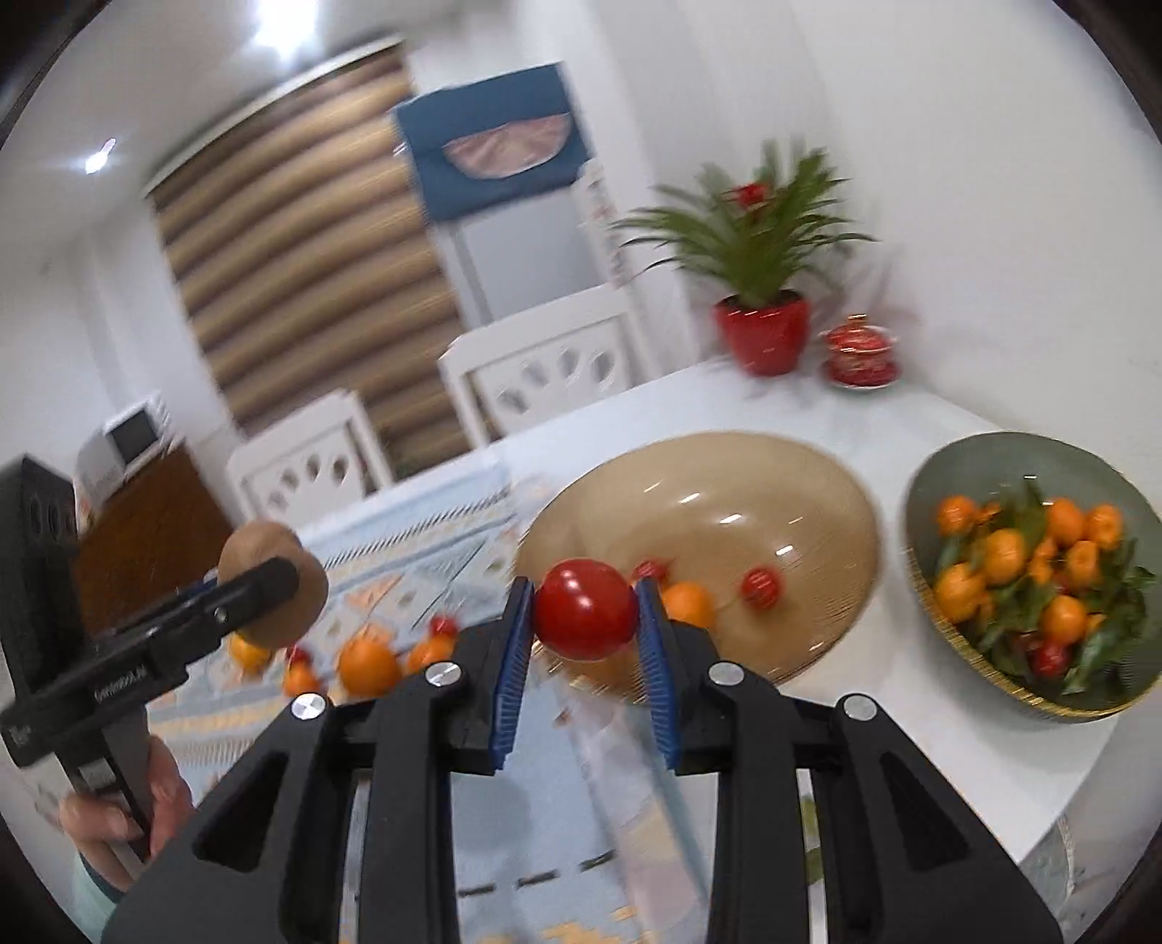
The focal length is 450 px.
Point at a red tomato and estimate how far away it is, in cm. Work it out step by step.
Location: (585, 606)
Edges: (583, 660), (588, 557)
Size in pixels = √((588 - 583)² + (660 - 557)²) = 103 px
Real size ≈ 2.6 cm
Distance from the camera = focal length × real size / size in pixels = 450 × 2.6 / 103 = 11.4 cm
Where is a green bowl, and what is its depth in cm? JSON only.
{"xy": [937, 494], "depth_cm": 26.7}
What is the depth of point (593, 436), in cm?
63.2
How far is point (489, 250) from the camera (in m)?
1.073
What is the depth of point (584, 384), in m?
0.805
